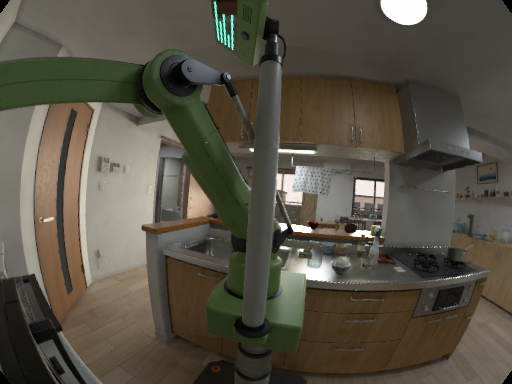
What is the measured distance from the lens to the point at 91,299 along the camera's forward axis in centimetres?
120.2

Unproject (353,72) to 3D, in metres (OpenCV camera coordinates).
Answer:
(0.718, -0.880, 1.060)

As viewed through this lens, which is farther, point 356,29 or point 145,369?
point 145,369

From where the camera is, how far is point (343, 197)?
191.06 inches

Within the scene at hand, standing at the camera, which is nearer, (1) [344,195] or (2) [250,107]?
(2) [250,107]

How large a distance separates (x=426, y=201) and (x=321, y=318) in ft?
4.49

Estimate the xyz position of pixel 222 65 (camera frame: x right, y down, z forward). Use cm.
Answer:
(-25.5, -96.3, 119.2)

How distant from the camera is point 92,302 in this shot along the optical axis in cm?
116.6

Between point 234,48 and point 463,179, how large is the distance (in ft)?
15.76

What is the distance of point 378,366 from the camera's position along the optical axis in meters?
0.69

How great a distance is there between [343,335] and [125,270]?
2.73 metres

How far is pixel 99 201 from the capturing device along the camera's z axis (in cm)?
172.5

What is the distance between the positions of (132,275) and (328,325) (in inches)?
97.03

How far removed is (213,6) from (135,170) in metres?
2.52

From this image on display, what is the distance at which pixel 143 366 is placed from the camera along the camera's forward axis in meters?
0.72

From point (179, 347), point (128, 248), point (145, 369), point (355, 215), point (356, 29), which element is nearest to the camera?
point (356, 29)

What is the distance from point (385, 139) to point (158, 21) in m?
1.66

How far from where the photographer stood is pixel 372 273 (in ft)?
2.95

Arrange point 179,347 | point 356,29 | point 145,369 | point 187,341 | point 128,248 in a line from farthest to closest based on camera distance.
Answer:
point 128,248 > point 187,341 > point 179,347 > point 145,369 > point 356,29

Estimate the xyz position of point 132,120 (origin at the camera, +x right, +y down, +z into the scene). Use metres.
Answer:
(-1.707, -0.988, 2.079)

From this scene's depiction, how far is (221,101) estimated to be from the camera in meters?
1.42

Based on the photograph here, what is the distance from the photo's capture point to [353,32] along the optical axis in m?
0.69

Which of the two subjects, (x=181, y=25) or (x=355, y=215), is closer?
(x=181, y=25)
